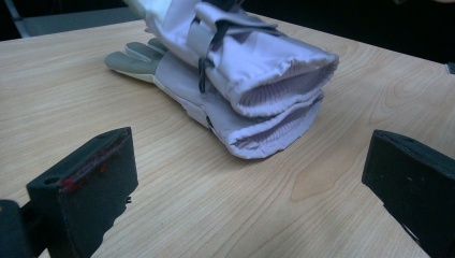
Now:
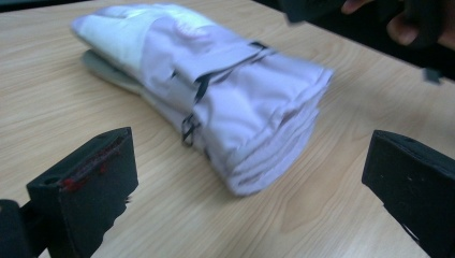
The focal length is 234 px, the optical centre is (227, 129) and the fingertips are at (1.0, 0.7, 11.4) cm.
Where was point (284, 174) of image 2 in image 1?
[292, 149]
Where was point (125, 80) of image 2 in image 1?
[141, 69]
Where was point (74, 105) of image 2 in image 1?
[97, 97]
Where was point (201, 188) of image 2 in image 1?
[208, 159]
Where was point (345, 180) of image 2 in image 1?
[360, 157]
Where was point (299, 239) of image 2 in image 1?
[310, 207]
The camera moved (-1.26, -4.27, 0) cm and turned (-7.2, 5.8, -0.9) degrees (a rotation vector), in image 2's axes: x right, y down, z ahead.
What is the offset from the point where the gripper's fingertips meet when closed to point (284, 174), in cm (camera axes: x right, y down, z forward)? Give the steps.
Match in image 1: (292, 149)
Lens distortion: small
Without the rotation = (292, 149) rotated by (7.2, -5.8, 0.9) degrees = (267, 120)
Parallax in y = 120 − 174 = -54 px
Pixels from centre = 120 − 129 = -9 px
Depth = (focal length × move down − pixels from centre × move ahead) ÷ parallax = (234 × (-4.27) − (-9) × 0) ÷ (-54) = (-999.18 − 0) ÷ (-54) = -999.18 ÷ (-54) = 18.5 cm
Right of the camera = (x − centre x) × depth ÷ focal length = (284 − 227) × 18.5 ÷ 234 = 4.5 cm
Down from the camera = (y − centre y) × depth ÷ focal length = (174 − 129) × 18.5 ÷ 234 = 3.6 cm
Offset = (right, down, depth) − fingertips = (4.5, 3.6, 18.5) − (1.0, 0.7, 11.4) = (3.5, 2.9, 7.1) cm
Between the fingers? no
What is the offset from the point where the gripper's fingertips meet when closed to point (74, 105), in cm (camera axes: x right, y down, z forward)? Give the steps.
Match in image 1: (97, 97)
Lens distortion: small
Without the rotation = (97, 97) rotated by (7.2, -5.8, 0.9) degrees = (61, 61)
Parallax in y = 61 − 105 = -44 px
Pixels from centre = 61 − 129 = -68 px
Depth = (focal length × move down − pixels from centre × move ahead) ÷ parallax = (234 × (-4.27) − (-68) × 0) ÷ (-44) = (-999.18 − 0) ÷ (-44) = -999.18 ÷ (-44) = 22.7 cm
Right of the camera ≈ -15.0 cm
Down from the camera ≈ -2.3 cm
Offset = (right, down, depth) − fingertips = (-15.0, -2.3, 22.7) − (1.0, 0.7, 11.4) = (-16.0, -3.0, 11.3) cm
Between the fingers? no
